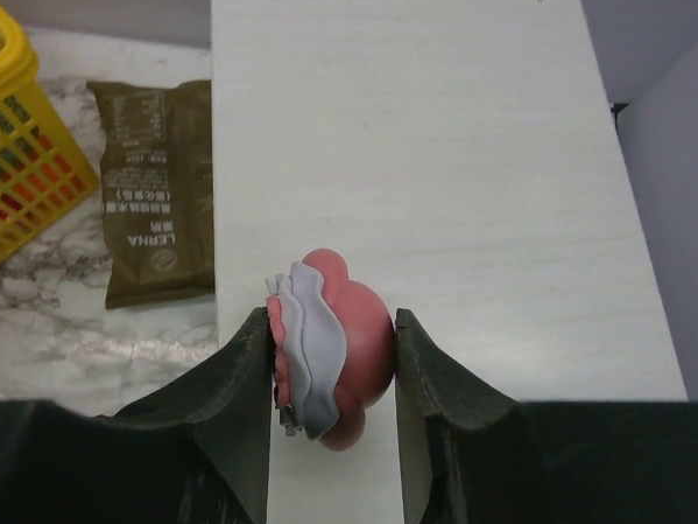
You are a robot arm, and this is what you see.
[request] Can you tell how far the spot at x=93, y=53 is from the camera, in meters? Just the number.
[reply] 0.597
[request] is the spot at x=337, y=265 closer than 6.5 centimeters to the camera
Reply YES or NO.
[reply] NO
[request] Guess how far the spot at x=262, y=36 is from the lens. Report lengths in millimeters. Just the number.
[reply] 221
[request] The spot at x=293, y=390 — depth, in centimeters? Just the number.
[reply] 11.5
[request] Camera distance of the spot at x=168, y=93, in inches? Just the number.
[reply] 20.7
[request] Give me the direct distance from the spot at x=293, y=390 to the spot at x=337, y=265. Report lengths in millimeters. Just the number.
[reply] 38
